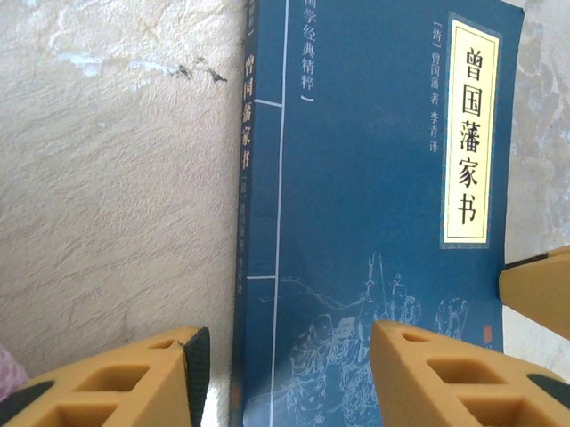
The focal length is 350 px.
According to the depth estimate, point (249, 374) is 9.6 cm from the camera.
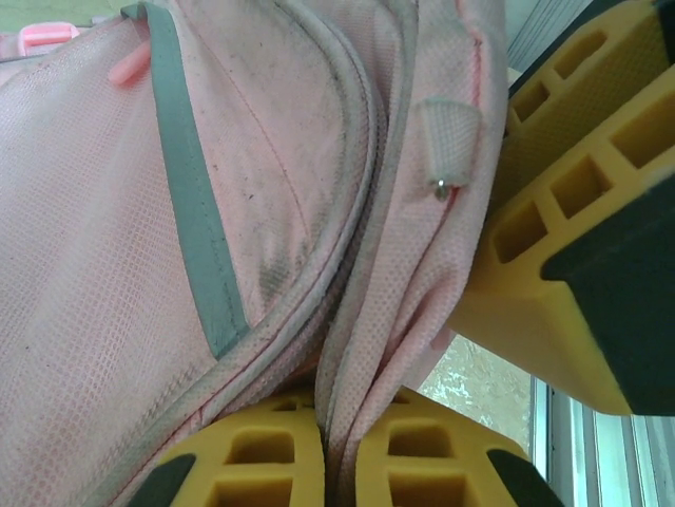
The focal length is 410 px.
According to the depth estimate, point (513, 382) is 27.0 cm from the camera.
